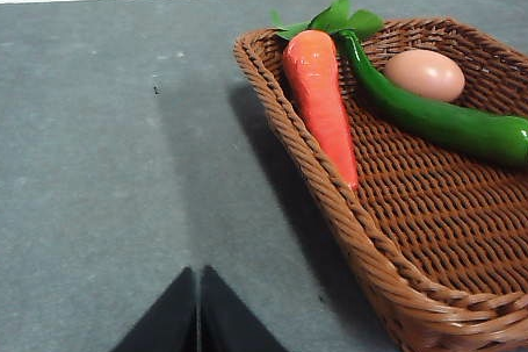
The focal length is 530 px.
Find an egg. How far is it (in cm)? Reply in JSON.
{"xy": [422, 73], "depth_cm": 40.0}
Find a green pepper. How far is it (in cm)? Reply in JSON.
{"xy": [447, 121], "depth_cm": 35.6}
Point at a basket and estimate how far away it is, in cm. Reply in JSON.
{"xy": [422, 210], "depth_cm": 31.4}
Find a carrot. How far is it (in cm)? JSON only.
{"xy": [324, 102], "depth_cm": 35.0}
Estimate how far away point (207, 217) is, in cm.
33.0
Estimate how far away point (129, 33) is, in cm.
60.8
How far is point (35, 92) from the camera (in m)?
0.48
